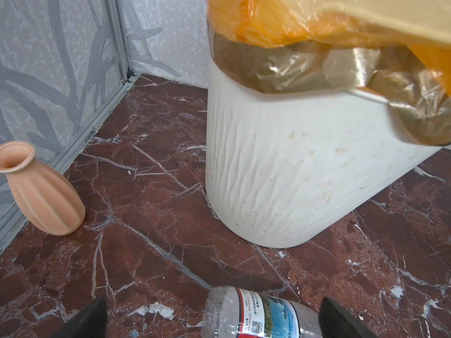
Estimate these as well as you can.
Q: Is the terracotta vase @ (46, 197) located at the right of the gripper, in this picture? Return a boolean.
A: False
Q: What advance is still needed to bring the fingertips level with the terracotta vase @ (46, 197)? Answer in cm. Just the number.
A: 15.1
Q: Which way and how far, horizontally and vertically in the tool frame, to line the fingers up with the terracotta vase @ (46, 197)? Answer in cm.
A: left by 18.2, down by 2.7
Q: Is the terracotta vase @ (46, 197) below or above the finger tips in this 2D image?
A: Above
